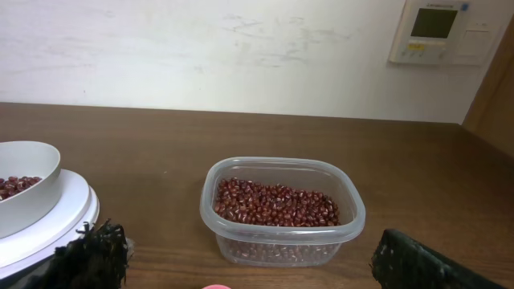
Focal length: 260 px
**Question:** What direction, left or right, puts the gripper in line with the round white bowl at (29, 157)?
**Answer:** left

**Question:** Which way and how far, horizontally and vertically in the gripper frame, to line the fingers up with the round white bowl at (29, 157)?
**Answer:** left by 26.1 centimetres, down by 6.7 centimetres

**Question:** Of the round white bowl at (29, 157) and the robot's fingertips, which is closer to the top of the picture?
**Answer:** the round white bowl at (29, 157)

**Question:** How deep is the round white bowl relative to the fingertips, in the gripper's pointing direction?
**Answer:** 19.1 centimetres

